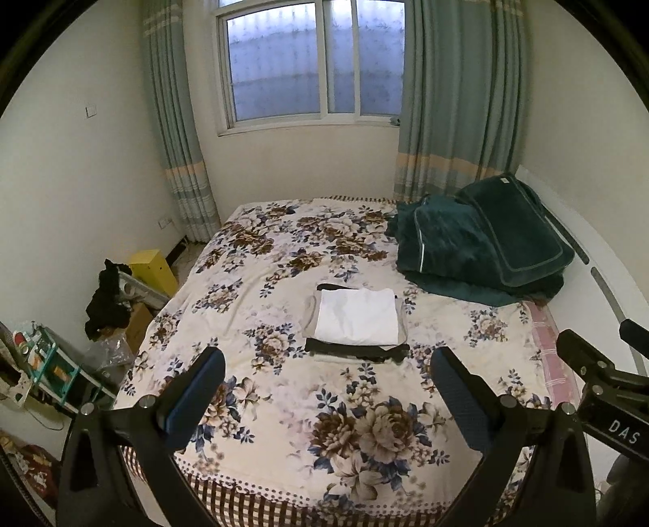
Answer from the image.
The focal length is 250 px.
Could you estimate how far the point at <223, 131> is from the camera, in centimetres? That's 160.9 cm.
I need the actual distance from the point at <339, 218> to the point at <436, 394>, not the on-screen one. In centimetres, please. It's about 107.6 cm.
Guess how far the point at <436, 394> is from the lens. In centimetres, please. I'd say 67.5 cm.
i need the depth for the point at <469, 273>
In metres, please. It's 0.920 m away.
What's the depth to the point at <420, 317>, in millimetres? Maybe 910 mm.
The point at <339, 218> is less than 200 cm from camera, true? Yes
